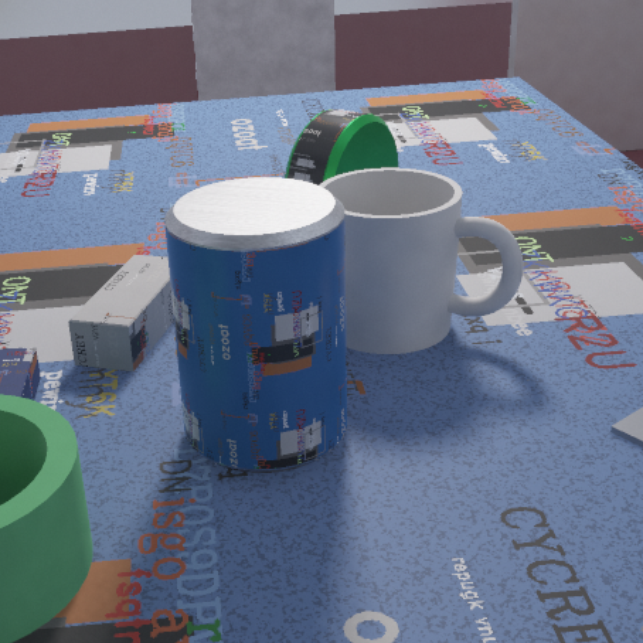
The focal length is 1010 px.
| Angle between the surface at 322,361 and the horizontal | 90° |
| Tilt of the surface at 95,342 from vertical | 0° |
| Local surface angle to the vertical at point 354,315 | 3° |
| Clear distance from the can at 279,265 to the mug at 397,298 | 4.6 cm |
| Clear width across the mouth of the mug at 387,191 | 6.7 cm |
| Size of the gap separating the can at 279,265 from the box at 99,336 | 5.2 cm |
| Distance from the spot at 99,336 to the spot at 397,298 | 15.1 cm |
